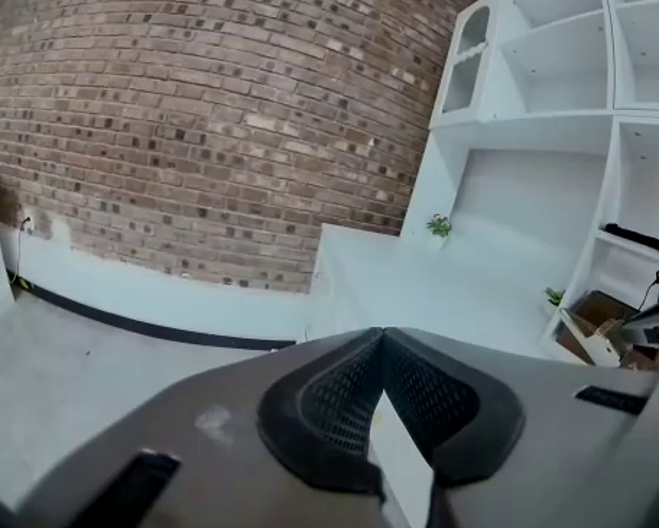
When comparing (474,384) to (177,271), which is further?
(177,271)

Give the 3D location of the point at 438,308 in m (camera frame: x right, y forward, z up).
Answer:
(0.215, 0.409, -0.098)

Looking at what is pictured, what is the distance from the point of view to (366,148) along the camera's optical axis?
853 mm

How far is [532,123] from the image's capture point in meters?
0.34

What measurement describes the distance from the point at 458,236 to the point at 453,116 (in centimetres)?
56.7

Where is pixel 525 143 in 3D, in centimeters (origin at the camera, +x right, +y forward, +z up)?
(64.6, 47.3, 38.6)

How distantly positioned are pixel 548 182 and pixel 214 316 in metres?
1.51

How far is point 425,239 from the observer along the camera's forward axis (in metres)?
0.89

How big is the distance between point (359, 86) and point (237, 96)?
1.631 feet

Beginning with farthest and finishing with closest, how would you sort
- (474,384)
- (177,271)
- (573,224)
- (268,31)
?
(177,271) → (268,31) → (573,224) → (474,384)

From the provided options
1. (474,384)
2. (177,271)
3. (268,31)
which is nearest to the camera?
(474,384)

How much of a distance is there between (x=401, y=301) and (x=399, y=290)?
0.171 ft

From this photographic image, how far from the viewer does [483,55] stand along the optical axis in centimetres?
40.8

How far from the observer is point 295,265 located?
3.430 feet

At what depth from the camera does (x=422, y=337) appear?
93 mm

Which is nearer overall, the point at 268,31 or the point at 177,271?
the point at 268,31

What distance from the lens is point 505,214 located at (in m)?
0.67

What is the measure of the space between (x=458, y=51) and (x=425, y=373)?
1106 mm

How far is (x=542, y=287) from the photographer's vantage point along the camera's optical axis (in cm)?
53.5

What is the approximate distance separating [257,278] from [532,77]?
144.1 cm

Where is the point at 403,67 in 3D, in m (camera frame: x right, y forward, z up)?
(0.297, 0.695, 0.876)

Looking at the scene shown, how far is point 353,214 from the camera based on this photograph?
98.3 cm

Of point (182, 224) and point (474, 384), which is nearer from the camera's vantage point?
point (474, 384)
